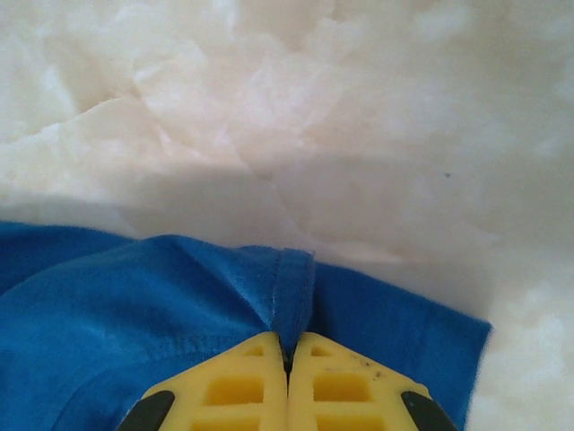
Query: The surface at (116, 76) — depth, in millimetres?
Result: 148 millimetres.
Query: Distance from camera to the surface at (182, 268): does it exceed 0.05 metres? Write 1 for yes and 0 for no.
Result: 1
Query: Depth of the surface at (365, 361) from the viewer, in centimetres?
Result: 7.4 centimetres.
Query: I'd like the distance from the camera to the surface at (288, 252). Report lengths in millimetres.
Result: 130 millimetres.
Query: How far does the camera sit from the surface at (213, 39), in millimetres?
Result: 137 millimetres.
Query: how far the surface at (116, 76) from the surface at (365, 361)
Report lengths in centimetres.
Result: 14.7 centimetres.
